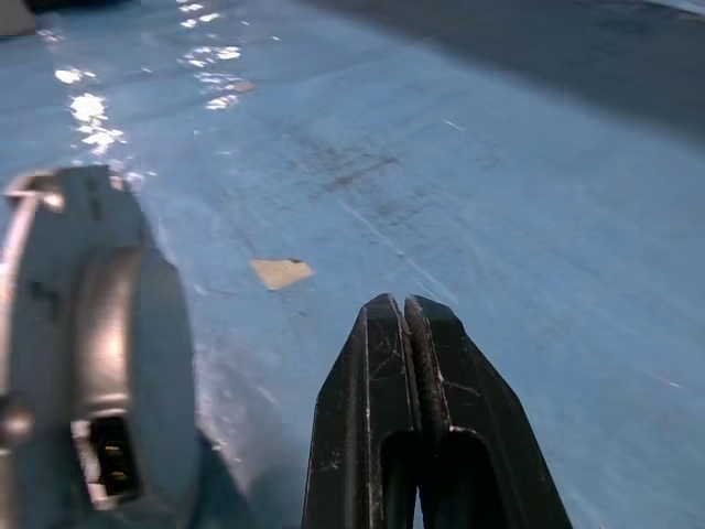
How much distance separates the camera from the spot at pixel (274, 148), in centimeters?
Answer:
31.0 centimeters or so.
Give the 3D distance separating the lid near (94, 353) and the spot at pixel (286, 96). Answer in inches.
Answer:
About 13.0 inches apart.
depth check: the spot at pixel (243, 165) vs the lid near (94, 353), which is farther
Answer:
The spot at pixel (243, 165) lies farther out.
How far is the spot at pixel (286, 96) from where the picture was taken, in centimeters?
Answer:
That's 36.4 centimeters.
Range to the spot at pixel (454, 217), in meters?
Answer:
That's 0.239 meters.
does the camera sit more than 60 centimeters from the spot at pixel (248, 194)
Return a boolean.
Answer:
False
